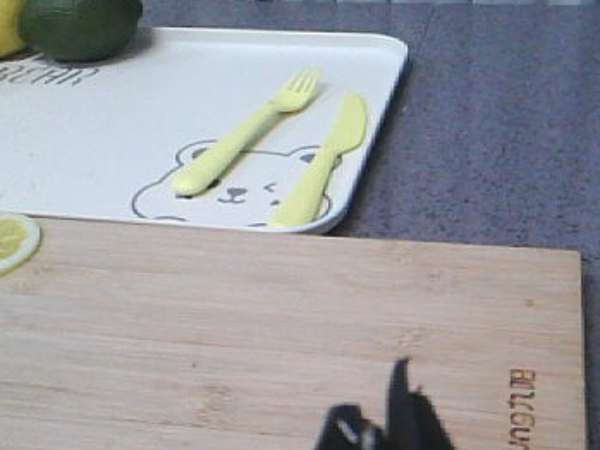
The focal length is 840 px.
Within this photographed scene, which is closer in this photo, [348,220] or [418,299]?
[418,299]

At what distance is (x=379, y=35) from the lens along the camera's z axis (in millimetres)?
630

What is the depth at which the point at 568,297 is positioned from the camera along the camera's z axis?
1.196ft

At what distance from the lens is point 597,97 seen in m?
0.55

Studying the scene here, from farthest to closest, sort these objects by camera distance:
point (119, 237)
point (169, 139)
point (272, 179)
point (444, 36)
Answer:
1. point (444, 36)
2. point (169, 139)
3. point (272, 179)
4. point (119, 237)

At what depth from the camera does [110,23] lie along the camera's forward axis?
0.64 metres

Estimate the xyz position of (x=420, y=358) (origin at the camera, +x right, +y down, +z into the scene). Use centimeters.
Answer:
(4.9, 5.5, 34.3)

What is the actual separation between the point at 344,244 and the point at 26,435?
6.49 inches

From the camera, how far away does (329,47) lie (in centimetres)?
64.4

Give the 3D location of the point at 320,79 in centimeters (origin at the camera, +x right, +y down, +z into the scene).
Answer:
(1.5, -10.3, 60.0)

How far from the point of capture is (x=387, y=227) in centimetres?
45.0

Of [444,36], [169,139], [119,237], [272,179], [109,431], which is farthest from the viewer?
[444,36]

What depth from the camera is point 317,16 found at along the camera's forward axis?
0.71 m

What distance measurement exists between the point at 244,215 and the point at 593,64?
29.3cm

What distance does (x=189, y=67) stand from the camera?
2.088ft

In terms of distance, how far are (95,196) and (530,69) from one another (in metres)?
0.31

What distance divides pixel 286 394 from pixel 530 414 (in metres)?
0.10

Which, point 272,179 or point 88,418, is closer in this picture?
point 88,418

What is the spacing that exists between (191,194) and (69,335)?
0.13 meters

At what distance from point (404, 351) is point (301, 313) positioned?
0.05 m

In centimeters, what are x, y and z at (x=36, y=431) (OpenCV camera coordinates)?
(-10.0, 7.9, 33.3)

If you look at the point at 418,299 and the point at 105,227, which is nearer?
the point at 418,299

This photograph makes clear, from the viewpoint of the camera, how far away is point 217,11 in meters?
0.75
